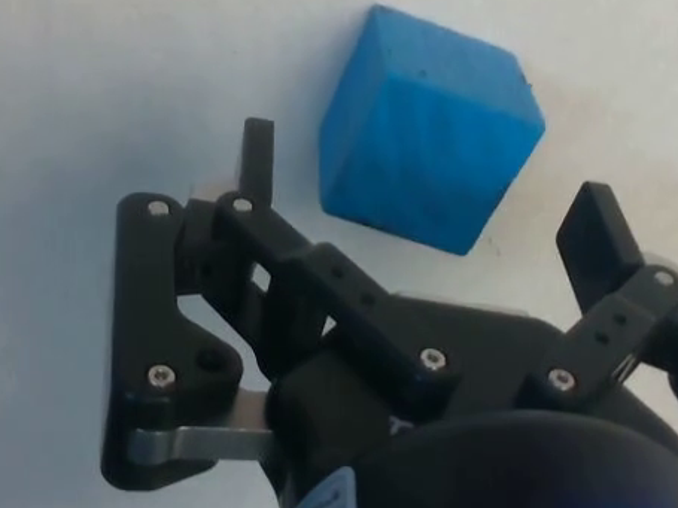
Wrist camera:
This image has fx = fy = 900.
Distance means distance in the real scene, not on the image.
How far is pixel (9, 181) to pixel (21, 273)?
1.6 inches.
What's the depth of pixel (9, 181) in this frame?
12.3 inches.
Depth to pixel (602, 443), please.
4.7 inches.
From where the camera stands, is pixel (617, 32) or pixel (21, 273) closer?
Pixel (617, 32).
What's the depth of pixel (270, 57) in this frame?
11.5 inches.
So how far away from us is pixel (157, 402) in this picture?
5.5 inches.
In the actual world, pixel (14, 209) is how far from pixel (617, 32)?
8.3 inches.
